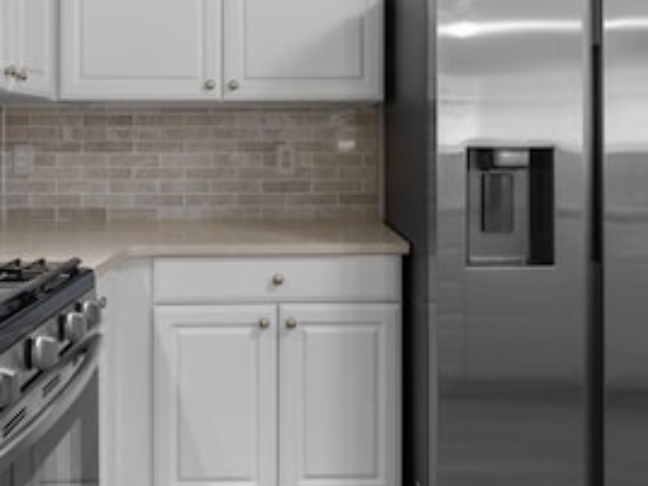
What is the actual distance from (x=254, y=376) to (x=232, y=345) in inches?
4.7

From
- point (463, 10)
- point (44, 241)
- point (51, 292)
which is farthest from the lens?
point (44, 241)

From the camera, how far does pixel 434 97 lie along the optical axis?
6.94ft

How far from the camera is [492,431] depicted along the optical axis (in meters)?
2.24

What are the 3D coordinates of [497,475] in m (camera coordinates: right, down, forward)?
(0.46, 0.61, 2.26)

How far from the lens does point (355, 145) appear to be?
3.18 m

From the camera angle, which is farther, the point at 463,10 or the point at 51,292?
the point at 463,10

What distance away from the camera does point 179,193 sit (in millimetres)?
3157

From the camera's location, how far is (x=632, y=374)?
224cm

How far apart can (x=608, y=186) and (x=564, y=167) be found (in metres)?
0.13

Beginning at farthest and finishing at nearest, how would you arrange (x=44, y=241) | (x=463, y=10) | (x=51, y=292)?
(x=44, y=241) → (x=463, y=10) → (x=51, y=292)

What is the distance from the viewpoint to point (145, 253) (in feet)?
8.05

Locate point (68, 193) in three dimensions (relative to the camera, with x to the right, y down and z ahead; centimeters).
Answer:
(-101, -20, 313)

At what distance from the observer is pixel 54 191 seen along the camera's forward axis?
3130mm

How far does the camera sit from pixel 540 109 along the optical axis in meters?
2.12

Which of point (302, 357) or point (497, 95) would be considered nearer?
point (497, 95)

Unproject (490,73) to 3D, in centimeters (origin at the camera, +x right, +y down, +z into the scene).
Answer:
(44, -46, 210)

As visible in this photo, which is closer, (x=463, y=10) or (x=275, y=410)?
(x=463, y=10)

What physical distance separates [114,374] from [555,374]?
1.28 meters

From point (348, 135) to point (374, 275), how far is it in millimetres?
829

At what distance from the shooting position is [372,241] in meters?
2.58

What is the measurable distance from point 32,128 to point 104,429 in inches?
51.2

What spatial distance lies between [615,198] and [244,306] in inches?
44.5
